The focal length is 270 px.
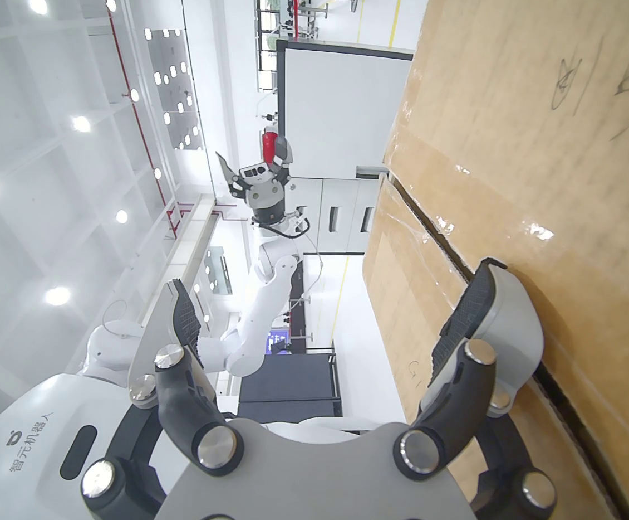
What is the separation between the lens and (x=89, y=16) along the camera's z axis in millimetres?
3752

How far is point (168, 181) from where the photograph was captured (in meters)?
5.818

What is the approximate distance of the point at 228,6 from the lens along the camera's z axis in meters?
4.147

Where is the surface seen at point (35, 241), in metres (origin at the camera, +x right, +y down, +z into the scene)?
(-3.573, -0.222, 3.390)

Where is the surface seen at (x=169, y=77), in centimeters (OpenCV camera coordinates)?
(-276.6, -341.5, 495.7)

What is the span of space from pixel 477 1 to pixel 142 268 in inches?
240.67

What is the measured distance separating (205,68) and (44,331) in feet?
15.934

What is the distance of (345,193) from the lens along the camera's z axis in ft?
3.039

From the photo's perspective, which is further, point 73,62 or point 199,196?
point 199,196

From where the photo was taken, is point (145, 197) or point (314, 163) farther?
point (145, 197)

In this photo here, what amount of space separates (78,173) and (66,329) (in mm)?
2266

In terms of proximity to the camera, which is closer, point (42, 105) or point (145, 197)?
point (42, 105)

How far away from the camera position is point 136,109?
16.210ft

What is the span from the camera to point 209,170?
612.4 cm

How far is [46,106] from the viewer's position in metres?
3.371

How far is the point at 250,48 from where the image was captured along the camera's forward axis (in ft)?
14.932

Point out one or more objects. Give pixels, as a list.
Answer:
- box (526, 149)

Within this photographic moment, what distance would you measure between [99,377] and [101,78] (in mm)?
5720
